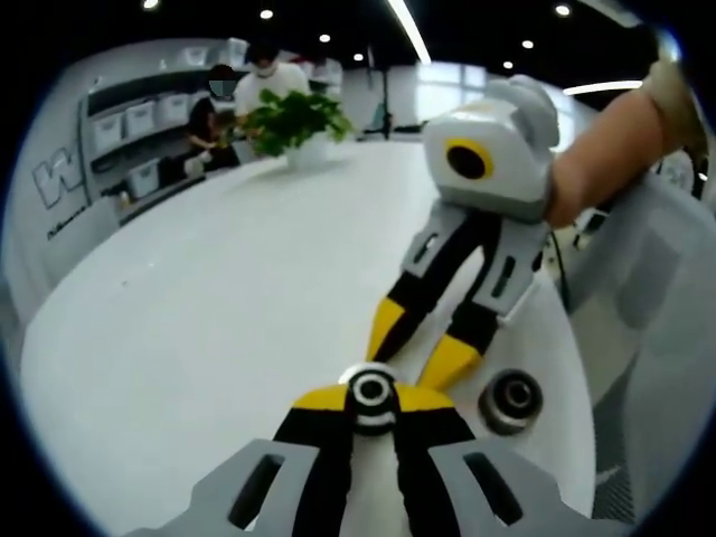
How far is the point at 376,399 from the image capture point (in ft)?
0.376

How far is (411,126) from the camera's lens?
3105 millimetres

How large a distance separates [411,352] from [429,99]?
511.2cm

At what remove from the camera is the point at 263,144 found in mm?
616

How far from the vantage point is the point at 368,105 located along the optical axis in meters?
3.933

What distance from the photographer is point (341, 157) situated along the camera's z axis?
3.025ft

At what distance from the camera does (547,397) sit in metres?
0.117

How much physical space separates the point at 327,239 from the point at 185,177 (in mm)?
2172

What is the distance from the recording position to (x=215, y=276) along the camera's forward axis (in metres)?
0.245

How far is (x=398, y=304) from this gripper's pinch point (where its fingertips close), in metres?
0.055

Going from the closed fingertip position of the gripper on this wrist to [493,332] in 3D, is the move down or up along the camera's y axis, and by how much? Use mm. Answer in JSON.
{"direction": "up", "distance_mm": 27}

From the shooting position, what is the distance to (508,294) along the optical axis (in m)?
0.109

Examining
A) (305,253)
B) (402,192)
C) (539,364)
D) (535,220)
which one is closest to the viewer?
(535,220)

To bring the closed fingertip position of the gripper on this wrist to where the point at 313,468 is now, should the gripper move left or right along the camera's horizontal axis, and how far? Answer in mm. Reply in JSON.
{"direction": "left", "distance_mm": 18}

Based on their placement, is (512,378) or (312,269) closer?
(512,378)

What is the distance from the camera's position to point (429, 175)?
612 millimetres

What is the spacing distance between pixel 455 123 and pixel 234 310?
0.228 m

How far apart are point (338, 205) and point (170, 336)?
334 millimetres

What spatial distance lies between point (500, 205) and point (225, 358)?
0.725ft

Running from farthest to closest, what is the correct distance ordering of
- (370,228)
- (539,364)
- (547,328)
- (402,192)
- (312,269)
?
(402,192), (370,228), (312,269), (547,328), (539,364)

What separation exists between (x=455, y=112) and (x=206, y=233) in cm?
42.2

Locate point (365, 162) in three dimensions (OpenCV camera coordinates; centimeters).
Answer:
(-0.6, -39.4, 77.4)

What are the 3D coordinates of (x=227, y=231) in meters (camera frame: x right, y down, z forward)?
(-0.237, -0.074, 0.351)

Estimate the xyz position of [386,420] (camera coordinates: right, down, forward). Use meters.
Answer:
(0.010, 0.075, 0.107)

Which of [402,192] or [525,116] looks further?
[402,192]

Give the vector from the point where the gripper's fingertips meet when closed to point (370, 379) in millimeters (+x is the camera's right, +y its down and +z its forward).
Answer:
(-1, 0, 9)
